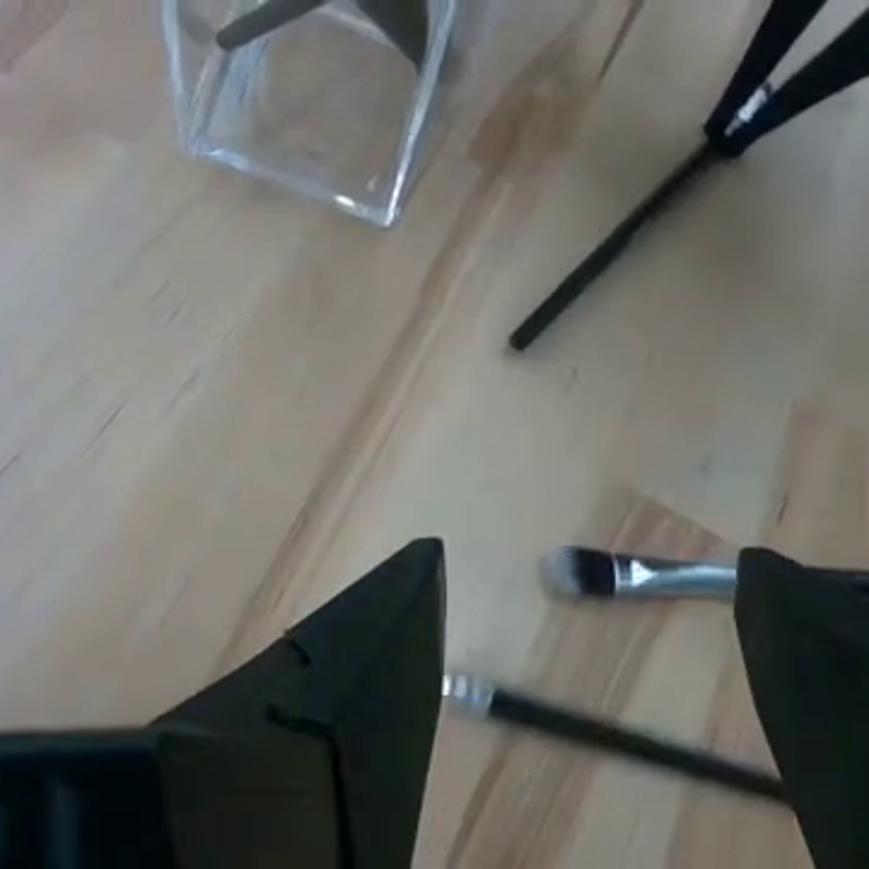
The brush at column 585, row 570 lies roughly 0.070 metres from the fingertips.
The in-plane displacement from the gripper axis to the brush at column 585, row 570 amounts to 0.002 metres to the right and 0.033 metres down.
